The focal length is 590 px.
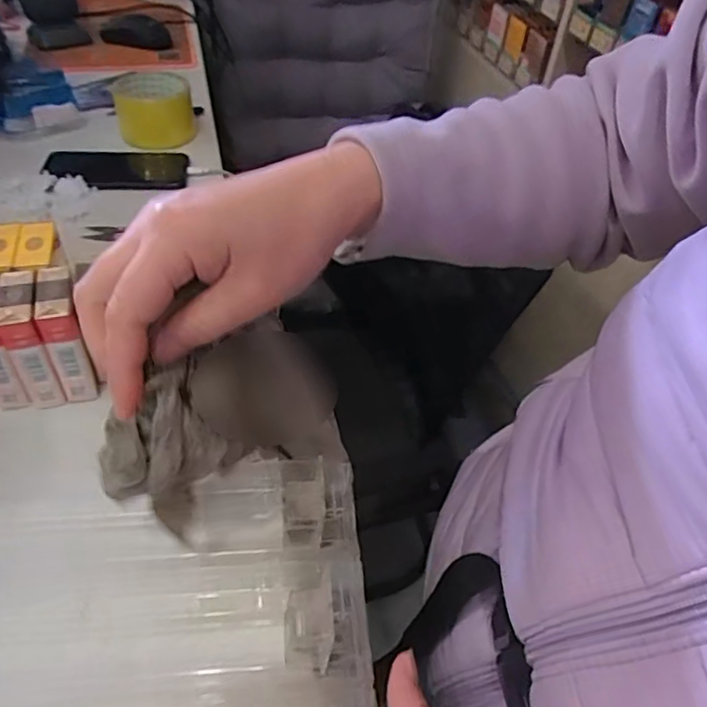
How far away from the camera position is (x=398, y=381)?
1.092 m

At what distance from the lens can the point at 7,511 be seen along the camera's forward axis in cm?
37.1

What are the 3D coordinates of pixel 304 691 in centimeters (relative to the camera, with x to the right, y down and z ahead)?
(-2.6, 17.7, 30.9)

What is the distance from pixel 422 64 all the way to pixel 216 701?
133.4cm

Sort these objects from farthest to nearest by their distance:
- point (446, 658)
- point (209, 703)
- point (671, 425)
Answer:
point (446, 658) > point (209, 703) > point (671, 425)

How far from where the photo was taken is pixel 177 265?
23.2cm

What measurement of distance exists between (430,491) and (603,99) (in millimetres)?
758

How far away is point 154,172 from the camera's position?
2.264 feet

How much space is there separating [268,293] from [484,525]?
0.208 m

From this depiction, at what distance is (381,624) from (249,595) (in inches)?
38.76

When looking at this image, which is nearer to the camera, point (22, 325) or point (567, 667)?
point (567, 667)

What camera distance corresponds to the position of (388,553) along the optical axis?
3.912 feet

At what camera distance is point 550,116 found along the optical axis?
0.322 meters

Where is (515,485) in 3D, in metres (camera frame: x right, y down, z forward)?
(0.082, 0.067, 0.297)

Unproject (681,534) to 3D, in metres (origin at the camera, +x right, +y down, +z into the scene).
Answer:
(0.112, 0.062, 0.201)

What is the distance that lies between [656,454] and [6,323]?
368 mm

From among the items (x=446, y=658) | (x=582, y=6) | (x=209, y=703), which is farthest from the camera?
(x=582, y=6)

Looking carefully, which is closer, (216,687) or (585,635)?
(585,635)

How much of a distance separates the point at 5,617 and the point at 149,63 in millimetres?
782

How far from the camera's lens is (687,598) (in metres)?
0.195

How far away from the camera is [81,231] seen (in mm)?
577

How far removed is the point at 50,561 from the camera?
13.89 inches

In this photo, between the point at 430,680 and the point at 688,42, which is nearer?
the point at 688,42
